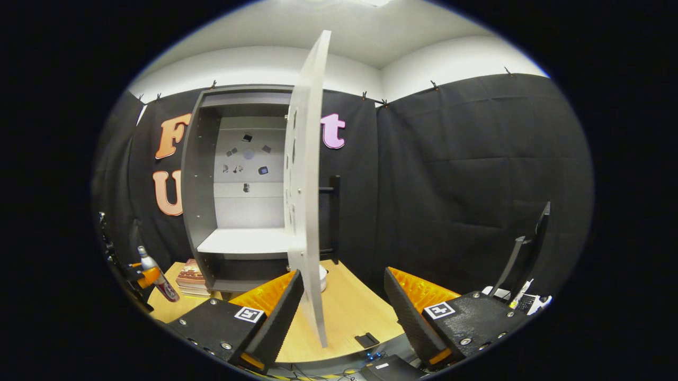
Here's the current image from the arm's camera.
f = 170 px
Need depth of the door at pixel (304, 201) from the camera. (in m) about 0.193 metres
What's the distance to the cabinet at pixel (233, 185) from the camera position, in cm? about 72.4 centimetres
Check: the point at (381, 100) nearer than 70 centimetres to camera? no
